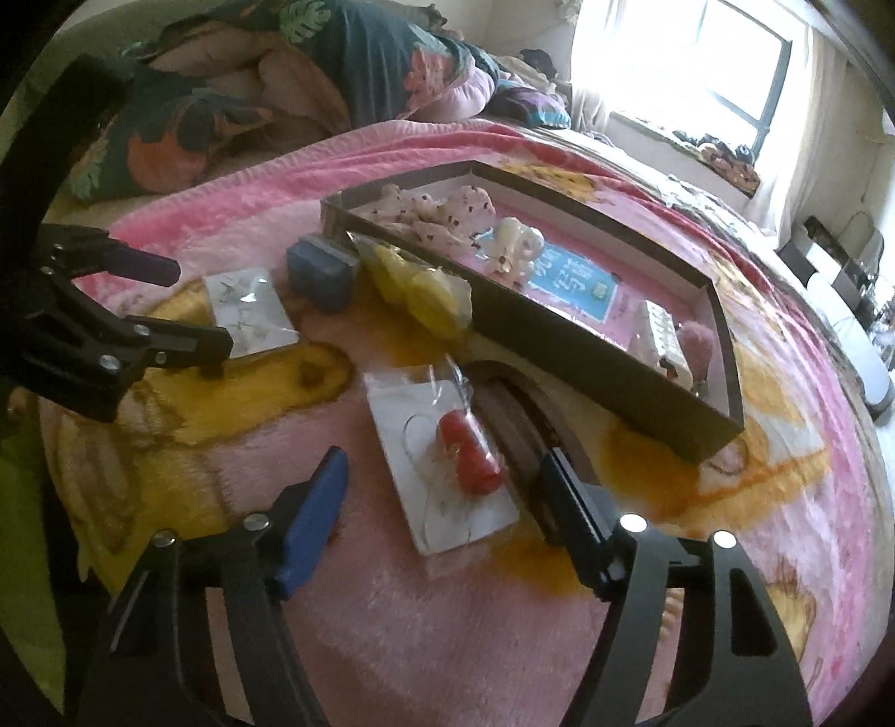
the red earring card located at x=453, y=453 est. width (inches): 1.4
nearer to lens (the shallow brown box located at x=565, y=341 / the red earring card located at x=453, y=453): red earring card
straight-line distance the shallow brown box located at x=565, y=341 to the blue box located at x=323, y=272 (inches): 5.1
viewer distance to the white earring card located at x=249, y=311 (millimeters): 156
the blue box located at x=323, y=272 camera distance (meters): 0.167
